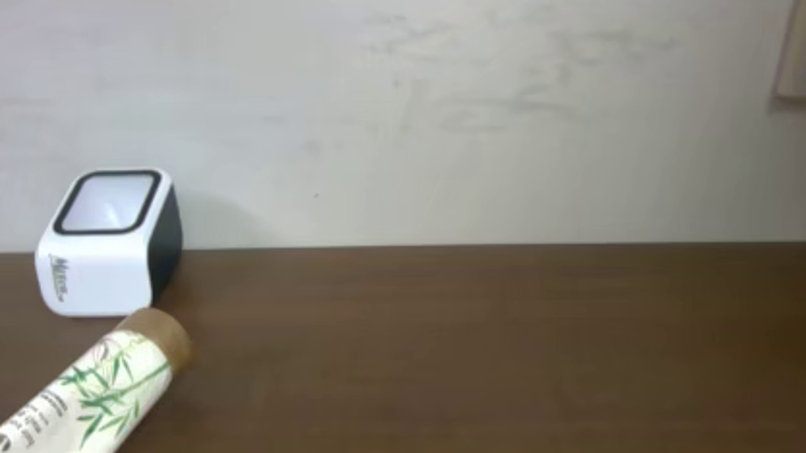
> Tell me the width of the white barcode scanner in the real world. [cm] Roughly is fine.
~12cm
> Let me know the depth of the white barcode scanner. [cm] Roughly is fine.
~49cm
